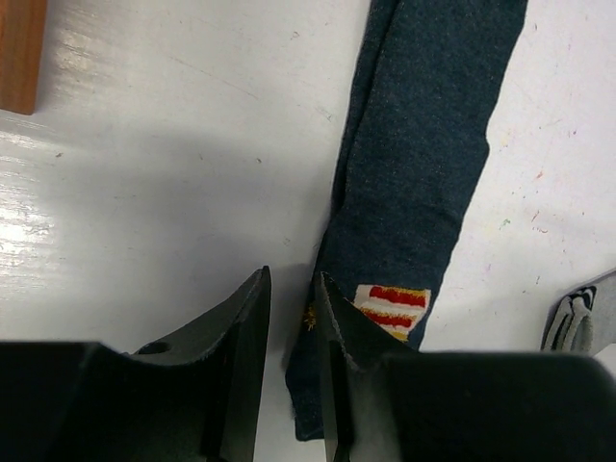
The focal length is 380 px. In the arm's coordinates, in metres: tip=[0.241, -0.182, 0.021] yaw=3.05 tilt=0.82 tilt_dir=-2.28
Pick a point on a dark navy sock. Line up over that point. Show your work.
Dark navy sock: at (411, 163)
Spot straight below the gripper: (278, 269)
Offset right in the picture ~ 0.054 m
Offset up in the picture ~ 0.043 m
Picture right, in the arm's axes = (cos(yaw), sin(yaw)) = (cos(3.05), sin(3.05)) = (-0.996, 0.091)
Picture up, in the arm's axes = (-sin(yaw), cos(yaw)) = (-0.091, -0.996)
Move = offset right * picture right + offset up * picture up = 0.054 * (-0.996, 0.091) + 0.043 * (-0.091, -0.996) = (-0.058, -0.038) m
Goal = tip + move = (0.241, -0.182) + (-0.058, -0.038) = (0.183, -0.220) m
Distance to move = sqrt((-0.058)**2 + (-0.038)**2) = 0.069 m
Already lined up (within 0.02 m)? 0.069 >= 0.02, so no
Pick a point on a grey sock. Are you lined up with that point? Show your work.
Grey sock: at (580, 326)
Spot straight below the gripper: (278, 269)
Offset right in the picture ~ 0.229 m
Offset up in the picture ~ -0.077 m
Picture right, in the arm's axes = (cos(yaw), sin(yaw)) = (cos(3.05), sin(3.05)) = (-0.996, 0.091)
Picture up, in the arm's axes = (-sin(yaw), cos(yaw)) = (-0.091, -0.996)
Move = offset right * picture right + offset up * picture up = 0.229 * (-0.996, 0.091) + (-0.077) * (-0.091, -0.996) = (-0.221, 0.098) m
Goal = tip + move = (0.241, -0.182) + (-0.221, 0.098) = (0.020, -0.084) m
Distance to move = sqrt((-0.221)**2 + 0.098**2) = 0.242 m
Lined up (within 0.02 m)? 0.242 >= 0.02, so no
